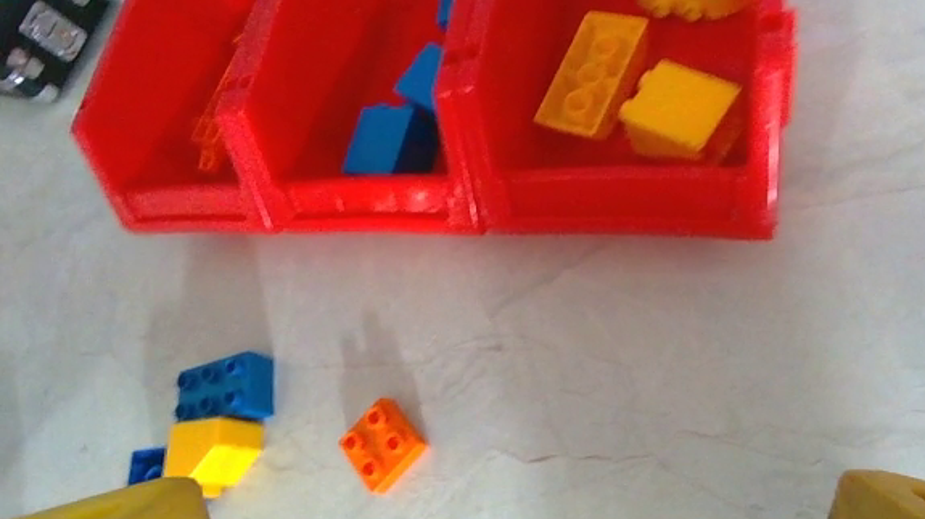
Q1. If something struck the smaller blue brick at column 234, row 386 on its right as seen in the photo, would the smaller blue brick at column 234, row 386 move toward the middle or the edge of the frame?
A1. the edge

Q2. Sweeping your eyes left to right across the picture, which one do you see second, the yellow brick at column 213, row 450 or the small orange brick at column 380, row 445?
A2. the small orange brick

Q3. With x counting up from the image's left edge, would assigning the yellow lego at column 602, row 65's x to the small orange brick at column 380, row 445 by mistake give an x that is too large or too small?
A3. too large

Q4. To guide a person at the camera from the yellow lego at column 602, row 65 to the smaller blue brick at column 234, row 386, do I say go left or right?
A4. left

